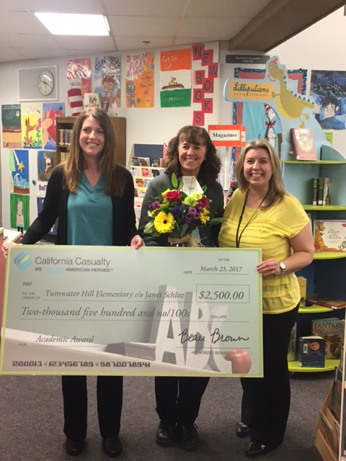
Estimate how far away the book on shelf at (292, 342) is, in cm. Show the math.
Endpoints: (295, 322), (295, 360)
Physical span ≈ 27.4 cm
Span in pixels = 360 - 322 = 38 px
Focal length ≈ 430 px
Distance = focal length · physical span / span in pixels = 430 · 27.4 / 38 = 310.1 cm
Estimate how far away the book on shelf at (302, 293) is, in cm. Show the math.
Endpoints: (301, 276), (304, 307)
Physical span ≈ 22.0 cm
Span in pixels = √((304 - 301)² + (307 - 276)²) = 31 px
Distance = focal length · physical span / span in pixels = 430 · 22.0 / 31 = 305.2 cm
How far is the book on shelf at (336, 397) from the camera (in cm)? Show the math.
Endpoints: (337, 367), (335, 418)
Physical span ≈ 24.4 cm
Span in pixels = √((337 - 335)² + (418 - 367)²) = 51 px
Distance = focal length · physical span / span in pixels = 430 · 24.4 / 51 = 205.7 cm
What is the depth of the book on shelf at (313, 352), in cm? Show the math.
Endpoints: (311, 335), (311, 367)
Physical span ≈ 22.4 cm
Span in pixels = 367 - 335 = 32 px
Distance = focal length · physical span / span in pixels = 430 · 22.4 / 32 = 301.0 cm
